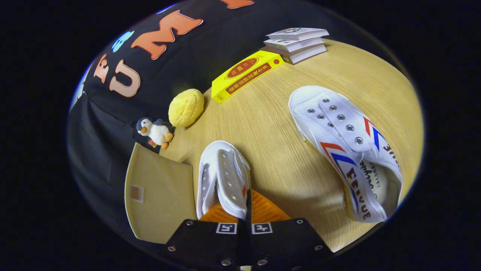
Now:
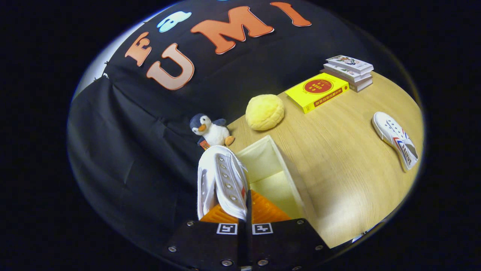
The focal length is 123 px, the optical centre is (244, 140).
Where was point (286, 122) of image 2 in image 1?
[203, 116]
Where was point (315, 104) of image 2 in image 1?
[229, 91]
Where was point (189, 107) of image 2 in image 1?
[148, 108]
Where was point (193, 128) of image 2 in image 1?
[138, 131]
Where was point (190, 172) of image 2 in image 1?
hidden
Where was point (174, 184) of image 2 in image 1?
hidden
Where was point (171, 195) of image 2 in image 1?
hidden
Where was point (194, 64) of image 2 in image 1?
[138, 73]
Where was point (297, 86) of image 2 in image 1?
[225, 73]
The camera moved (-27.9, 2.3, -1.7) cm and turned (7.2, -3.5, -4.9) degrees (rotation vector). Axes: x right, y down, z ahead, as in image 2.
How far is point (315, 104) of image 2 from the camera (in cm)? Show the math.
In image 1: (229, 91)
Lens distortion: too large to triangulate
Estimated depth ≈ 39.1 cm
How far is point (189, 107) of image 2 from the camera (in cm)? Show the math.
In image 1: (148, 108)
Lens distortion: too large to triangulate
Estimated depth ≈ 75.8 cm
